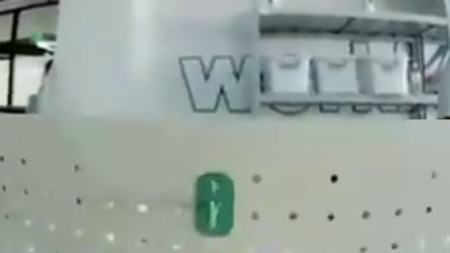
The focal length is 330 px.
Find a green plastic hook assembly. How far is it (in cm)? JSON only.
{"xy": [214, 203], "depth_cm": 21.4}
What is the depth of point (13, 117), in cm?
24.9
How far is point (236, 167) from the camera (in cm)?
21.3
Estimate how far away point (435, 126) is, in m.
0.185
